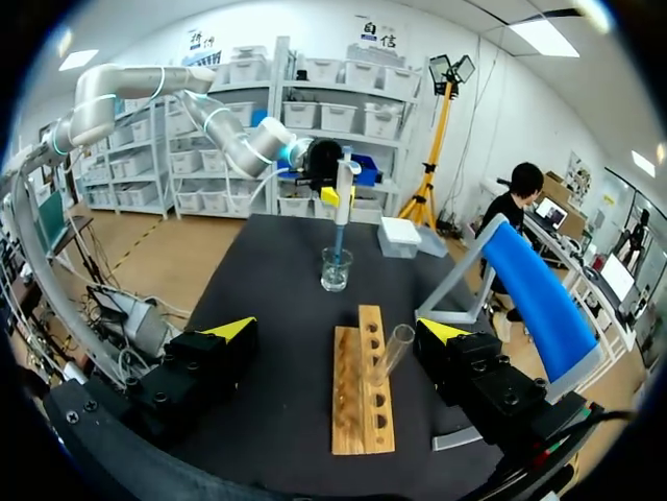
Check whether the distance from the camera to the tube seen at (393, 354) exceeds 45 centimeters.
Nope
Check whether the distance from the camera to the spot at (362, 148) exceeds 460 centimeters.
Nope
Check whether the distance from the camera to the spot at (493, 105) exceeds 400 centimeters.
Nope
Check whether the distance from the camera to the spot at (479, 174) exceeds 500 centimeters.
Nope
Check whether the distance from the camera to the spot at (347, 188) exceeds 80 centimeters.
Nope
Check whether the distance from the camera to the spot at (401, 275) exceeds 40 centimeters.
Yep
